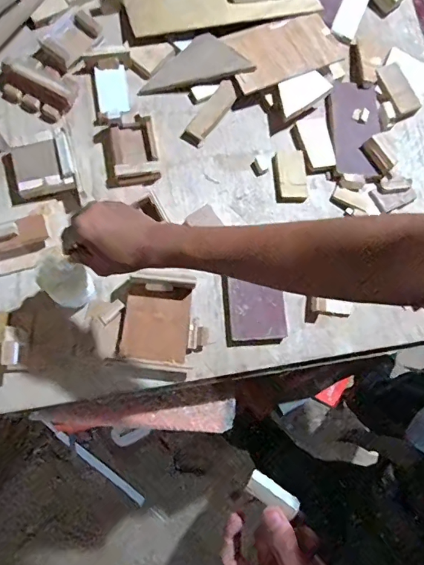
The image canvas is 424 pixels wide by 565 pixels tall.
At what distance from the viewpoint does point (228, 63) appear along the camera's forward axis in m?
0.795

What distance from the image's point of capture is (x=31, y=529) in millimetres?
1288

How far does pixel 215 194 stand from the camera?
771 millimetres

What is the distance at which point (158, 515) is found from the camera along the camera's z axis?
1303 mm

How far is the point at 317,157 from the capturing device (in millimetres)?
796

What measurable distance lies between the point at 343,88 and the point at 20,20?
607 mm

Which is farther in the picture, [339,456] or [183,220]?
[339,456]

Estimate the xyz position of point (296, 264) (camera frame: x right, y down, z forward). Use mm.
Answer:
(80, -17, 412)

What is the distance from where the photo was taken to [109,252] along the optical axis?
497mm

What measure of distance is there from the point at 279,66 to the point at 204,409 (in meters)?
0.630

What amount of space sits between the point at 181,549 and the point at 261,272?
1.190 meters

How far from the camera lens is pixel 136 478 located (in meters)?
1.322

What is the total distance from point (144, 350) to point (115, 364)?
52 mm

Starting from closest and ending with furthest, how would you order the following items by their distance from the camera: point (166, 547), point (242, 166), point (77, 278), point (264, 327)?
point (77, 278) → point (264, 327) → point (242, 166) → point (166, 547)

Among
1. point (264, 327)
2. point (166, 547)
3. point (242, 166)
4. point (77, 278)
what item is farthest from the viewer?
point (166, 547)

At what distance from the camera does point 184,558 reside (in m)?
1.294

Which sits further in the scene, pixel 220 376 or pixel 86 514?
pixel 86 514

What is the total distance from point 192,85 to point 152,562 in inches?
50.55

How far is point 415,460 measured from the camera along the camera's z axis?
429mm

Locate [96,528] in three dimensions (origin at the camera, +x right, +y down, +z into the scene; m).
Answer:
(-0.346, 0.738, 1.305)

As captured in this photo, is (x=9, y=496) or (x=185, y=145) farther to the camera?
(x=9, y=496)

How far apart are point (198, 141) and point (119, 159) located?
0.147 meters

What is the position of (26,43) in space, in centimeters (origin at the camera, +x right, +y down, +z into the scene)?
(-33.6, -43.3, 79.3)
